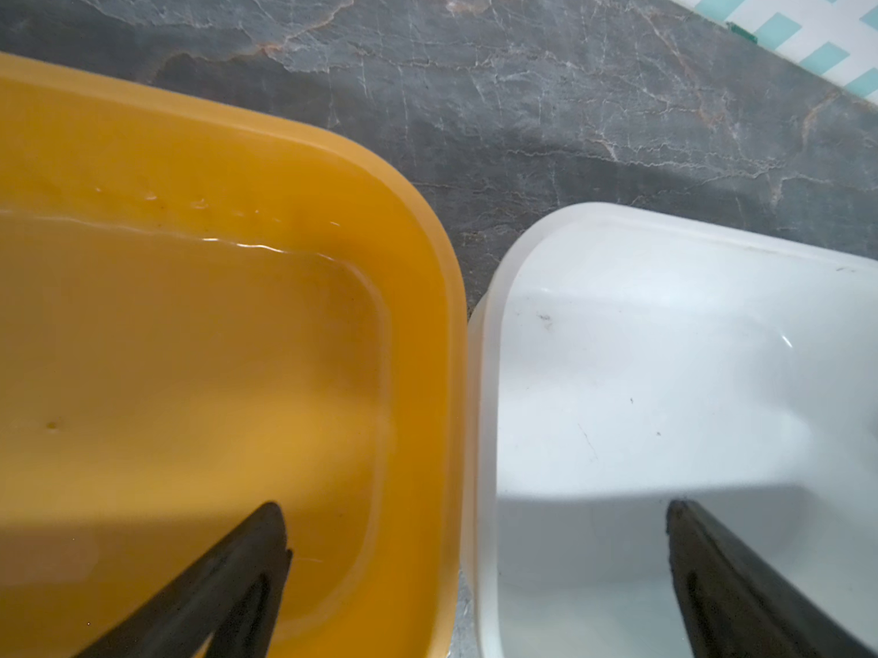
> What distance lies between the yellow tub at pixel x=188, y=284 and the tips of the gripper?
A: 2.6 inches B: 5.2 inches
B
